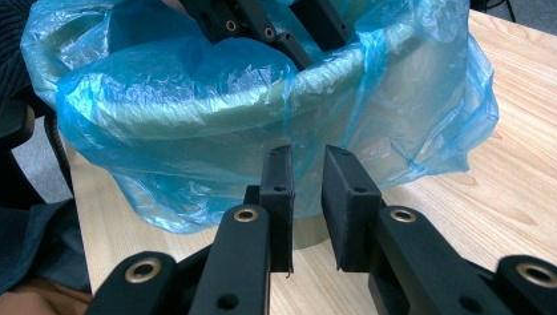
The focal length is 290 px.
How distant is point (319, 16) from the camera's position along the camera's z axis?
0.177m

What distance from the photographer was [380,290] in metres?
0.071

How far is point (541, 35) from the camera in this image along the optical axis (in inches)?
14.35

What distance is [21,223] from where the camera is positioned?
350 millimetres

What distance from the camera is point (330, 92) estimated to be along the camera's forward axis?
5.23 inches

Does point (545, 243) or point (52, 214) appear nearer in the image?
point (545, 243)

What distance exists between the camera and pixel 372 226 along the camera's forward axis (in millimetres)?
77

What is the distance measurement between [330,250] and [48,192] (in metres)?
1.439

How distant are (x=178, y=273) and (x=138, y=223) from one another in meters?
0.279

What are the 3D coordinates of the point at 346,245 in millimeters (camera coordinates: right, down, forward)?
(19, 25, 81)

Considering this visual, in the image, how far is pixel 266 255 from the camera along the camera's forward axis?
6.0cm

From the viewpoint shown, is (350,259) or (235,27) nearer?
(350,259)

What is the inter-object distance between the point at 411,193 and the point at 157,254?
0.258 meters

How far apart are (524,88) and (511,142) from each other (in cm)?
8.6

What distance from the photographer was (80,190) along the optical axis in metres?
0.354

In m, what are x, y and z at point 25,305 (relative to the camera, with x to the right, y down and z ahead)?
(-0.234, 0.137, 0.267)

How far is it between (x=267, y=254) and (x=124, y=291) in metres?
0.028

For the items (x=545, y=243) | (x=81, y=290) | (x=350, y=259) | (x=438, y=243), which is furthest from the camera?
(x=81, y=290)

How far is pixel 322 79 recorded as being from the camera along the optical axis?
0.425 feet

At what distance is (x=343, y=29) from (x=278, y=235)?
15.1cm

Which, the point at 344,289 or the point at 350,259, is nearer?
the point at 350,259

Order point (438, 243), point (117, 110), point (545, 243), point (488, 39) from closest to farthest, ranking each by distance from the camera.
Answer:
point (438, 243), point (117, 110), point (545, 243), point (488, 39)

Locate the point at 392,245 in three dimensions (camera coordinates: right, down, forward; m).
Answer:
(0.025, 0.020, 0.064)
